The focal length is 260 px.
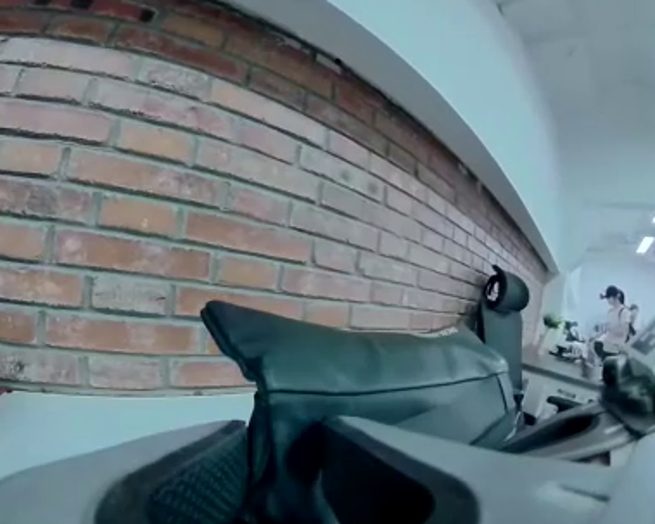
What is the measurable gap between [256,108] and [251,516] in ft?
1.70

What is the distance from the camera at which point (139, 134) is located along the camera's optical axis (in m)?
0.30

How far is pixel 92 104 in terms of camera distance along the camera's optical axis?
0.26 meters

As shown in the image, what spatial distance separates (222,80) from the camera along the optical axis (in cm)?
37.6

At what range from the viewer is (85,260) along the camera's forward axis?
0.26 meters

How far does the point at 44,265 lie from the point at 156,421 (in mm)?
279

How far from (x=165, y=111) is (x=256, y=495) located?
0.46 meters

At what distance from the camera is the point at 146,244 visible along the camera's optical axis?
31.4cm

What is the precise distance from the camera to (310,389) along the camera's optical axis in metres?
0.10

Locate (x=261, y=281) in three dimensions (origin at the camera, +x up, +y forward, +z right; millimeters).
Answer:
(-31, 429, -111)

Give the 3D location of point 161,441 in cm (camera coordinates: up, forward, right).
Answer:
(-5.7, 6.1, -5.2)

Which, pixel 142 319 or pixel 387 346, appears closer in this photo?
pixel 387 346

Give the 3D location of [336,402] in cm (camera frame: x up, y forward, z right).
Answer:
(-6.1, 10.4, 0.5)

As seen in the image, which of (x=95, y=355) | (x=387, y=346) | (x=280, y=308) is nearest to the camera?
(x=387, y=346)

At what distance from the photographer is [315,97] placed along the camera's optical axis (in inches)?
19.43

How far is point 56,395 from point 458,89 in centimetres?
99.8

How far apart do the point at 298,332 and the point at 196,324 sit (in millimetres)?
310

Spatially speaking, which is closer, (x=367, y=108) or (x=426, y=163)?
(x=367, y=108)

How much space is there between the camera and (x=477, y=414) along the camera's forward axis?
15.5 cm

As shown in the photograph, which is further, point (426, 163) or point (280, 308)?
point (426, 163)

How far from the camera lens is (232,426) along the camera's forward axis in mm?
82

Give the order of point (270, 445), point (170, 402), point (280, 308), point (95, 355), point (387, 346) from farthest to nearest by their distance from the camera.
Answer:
point (280, 308), point (170, 402), point (95, 355), point (387, 346), point (270, 445)

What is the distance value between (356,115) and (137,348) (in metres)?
0.63
